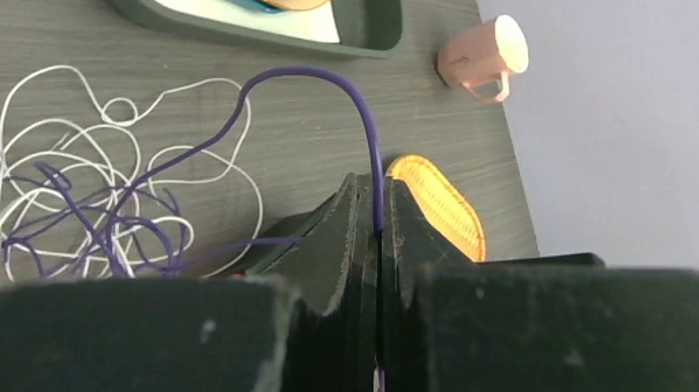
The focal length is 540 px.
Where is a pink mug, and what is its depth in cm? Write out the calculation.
Pixel: (489, 53)
Edge pixels: (447, 84), (526, 45)
Span in pixels = √((526 - 447)² + (84 - 45)²) = 88 px
Real span ≈ 12.2 cm
Distance from the camera = focal length × real span / span in pixels = 540 × 12.2 / 88 = 74.9 cm
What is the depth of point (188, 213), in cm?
45.2
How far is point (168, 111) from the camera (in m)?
0.462
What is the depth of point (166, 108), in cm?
46.2
